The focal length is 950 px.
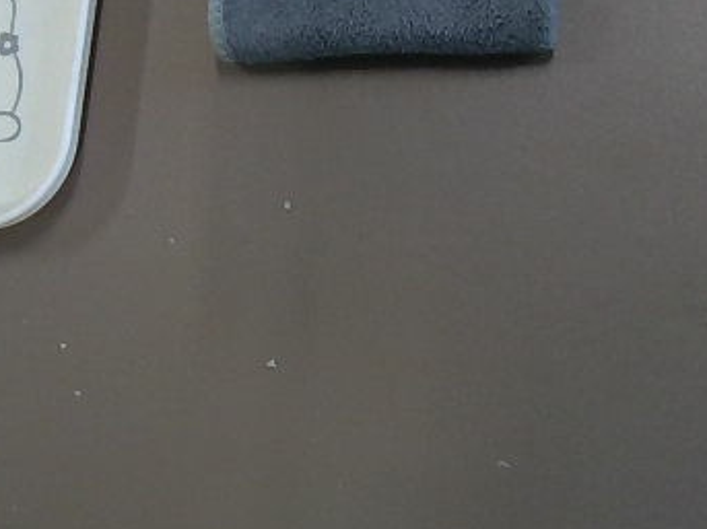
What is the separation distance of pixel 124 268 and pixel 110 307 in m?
0.015

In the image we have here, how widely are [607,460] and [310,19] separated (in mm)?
181

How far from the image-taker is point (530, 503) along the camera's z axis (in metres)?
0.300

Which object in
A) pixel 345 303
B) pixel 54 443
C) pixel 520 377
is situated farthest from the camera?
pixel 54 443

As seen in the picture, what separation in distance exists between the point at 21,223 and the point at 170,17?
3.77 inches

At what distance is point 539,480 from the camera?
0.301 m

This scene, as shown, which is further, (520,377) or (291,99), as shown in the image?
(291,99)

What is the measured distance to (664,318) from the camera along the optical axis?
29.7 centimetres

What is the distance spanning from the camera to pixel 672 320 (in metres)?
0.297

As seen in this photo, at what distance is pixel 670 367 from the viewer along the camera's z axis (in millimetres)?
294

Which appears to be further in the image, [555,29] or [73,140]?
[73,140]

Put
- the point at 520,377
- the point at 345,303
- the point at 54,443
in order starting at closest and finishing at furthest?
the point at 520,377, the point at 345,303, the point at 54,443

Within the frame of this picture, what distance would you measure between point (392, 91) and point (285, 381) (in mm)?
108

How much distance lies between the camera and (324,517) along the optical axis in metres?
0.319

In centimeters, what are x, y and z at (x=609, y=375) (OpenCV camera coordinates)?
(8.2, 3.6, 29.9)

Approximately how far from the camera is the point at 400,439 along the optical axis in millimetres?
316

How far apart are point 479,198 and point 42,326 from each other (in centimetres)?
16.7

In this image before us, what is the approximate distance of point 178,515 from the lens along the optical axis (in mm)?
334

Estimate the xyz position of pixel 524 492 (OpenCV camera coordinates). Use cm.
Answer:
(5.5, 7.3, 30.1)

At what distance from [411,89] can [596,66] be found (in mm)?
65

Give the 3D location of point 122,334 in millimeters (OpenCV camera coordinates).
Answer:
(-82, 25, 351)

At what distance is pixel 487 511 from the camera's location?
30.4 cm
